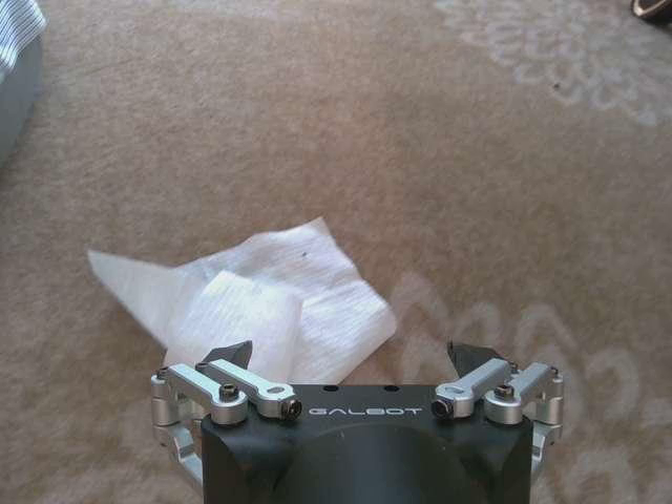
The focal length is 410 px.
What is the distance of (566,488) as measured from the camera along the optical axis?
23.5 centimetres

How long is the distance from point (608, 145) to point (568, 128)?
0.045 m

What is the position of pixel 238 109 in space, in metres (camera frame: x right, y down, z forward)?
(-0.088, -0.139, 0.392)

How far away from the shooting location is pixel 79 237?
0.935 ft

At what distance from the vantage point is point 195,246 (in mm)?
295

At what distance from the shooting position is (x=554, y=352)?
28.6cm

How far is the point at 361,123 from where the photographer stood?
16.02 inches

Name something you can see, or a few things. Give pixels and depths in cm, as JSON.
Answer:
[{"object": "paper", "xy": [263, 305], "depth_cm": 25.4}]

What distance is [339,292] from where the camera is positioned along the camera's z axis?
11.04 inches

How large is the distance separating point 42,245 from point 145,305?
0.090m

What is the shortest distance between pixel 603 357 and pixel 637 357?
28 millimetres

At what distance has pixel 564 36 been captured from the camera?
0.589m

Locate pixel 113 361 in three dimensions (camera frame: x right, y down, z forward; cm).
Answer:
(-12.7, 6.3, 24.0)

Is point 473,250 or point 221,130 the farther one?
point 221,130

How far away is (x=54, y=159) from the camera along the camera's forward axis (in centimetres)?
32.4

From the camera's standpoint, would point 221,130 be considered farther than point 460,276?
Yes

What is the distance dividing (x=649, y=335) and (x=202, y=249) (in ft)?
1.109

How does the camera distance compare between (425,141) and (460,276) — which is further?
(425,141)
